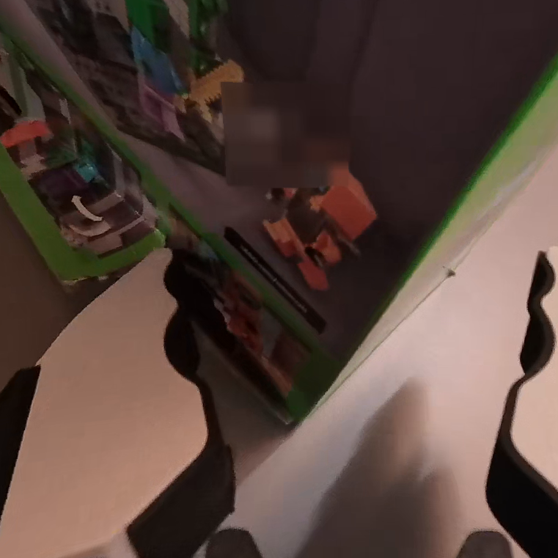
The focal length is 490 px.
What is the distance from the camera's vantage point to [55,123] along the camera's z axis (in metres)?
0.16

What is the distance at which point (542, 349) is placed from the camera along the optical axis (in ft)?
0.28

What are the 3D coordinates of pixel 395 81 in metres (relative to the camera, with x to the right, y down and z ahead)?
(0.014, -0.023, 0.057)

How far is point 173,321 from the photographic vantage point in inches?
3.99

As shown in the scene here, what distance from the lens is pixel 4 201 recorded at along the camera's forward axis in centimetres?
19.1

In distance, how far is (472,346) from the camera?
179mm

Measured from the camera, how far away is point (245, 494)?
6.00 inches

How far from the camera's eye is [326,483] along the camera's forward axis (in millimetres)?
155

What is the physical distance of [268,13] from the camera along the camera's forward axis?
66mm

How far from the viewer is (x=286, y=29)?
65 millimetres
